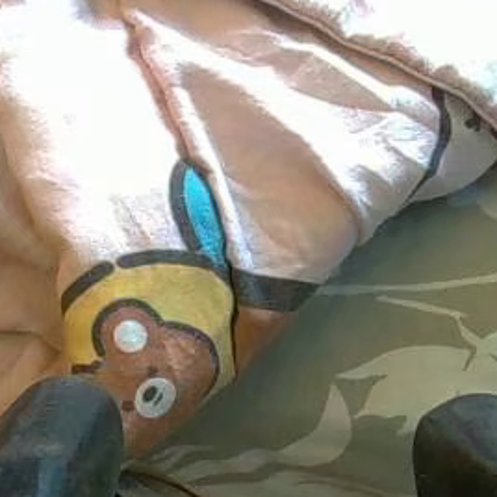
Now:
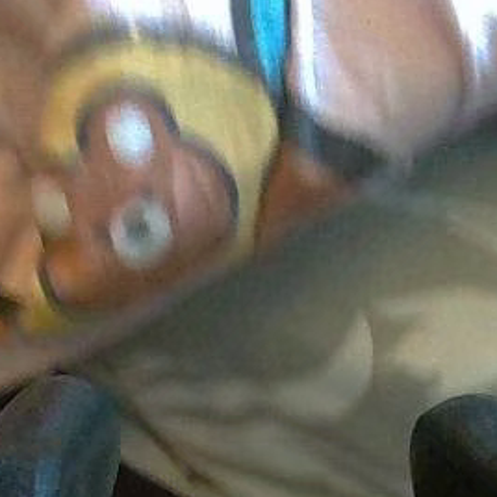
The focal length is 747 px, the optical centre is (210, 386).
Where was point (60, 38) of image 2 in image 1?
[65, 285]
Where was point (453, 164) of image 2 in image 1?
[370, 256]
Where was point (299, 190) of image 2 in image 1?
[258, 327]
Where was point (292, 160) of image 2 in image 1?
[247, 311]
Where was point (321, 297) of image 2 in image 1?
[297, 378]
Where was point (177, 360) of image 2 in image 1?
[198, 444]
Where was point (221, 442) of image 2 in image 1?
[250, 493]
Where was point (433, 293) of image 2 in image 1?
[381, 355]
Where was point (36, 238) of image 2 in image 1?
hidden
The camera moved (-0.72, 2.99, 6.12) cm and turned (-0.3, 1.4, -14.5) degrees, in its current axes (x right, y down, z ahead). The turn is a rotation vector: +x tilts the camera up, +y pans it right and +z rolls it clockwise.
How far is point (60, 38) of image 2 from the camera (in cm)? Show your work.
Same point in image 1: (65, 285)
Lens distortion: small
Corrected for the turn = (65, 285) rotated by (0.3, -1.4, 14.5) degrees = (77, 245)
Disparity in y = 245 - 38 = 207 px
Pixels from centre = 245 - 386 = -141 px
Depth = (focal length · move down - pixels from centre · move ahead) / disparity = (747 · 2.99 - (-141) · 6.12) / 207 = (2233.53 - (-862.92)) / 207 = 3096.45 / 207 = 15.0 cm
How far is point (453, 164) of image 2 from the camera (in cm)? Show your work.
Same point in image 1: (370, 256)
Lens distortion: small
Corrected for the turn = (370, 256) rotated by (0.3, -1.4, 14.5) degrees = (379, 294)
Disparity in y = 294 - 164 = 130 px
Pixels from centre = 294 - 386 = -92 px
Depth = (focal length · move down - pixels from centre · move ahead) / disparity = (747 · 2.99 - (-92) · 6.12) / 130 = (2233.53 - (-563.04)) / 130 = 2796.57 / 130 = 21.5 cm
